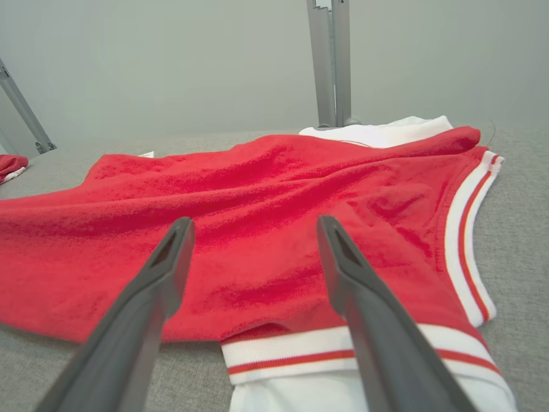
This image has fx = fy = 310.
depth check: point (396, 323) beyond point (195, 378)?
no
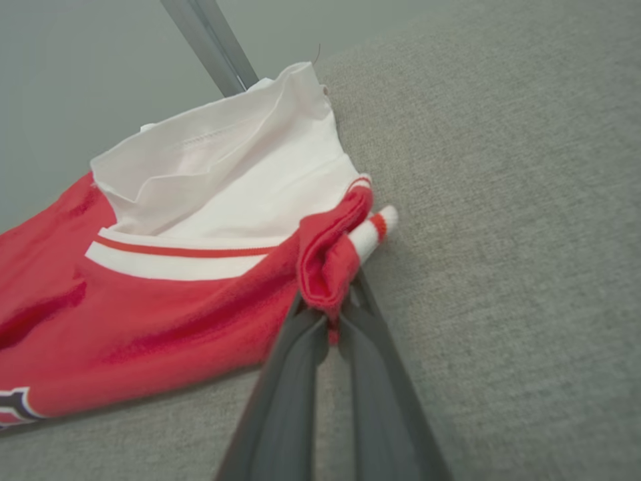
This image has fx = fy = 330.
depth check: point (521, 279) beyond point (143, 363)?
no
